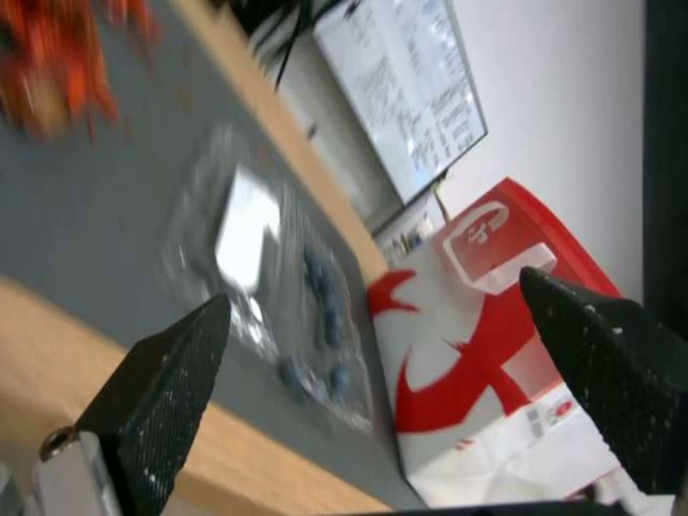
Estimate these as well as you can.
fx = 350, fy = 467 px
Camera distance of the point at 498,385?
Roughly 40.5 centimetres.
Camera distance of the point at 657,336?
Roughly 7.6 centimetres.
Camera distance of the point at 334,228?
Roughly 64.9 centimetres.
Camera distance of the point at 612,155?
Roughly 365.0 centimetres.
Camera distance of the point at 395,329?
Roughly 55.0 centimetres.
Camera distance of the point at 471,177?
Roughly 351.2 centimetres.
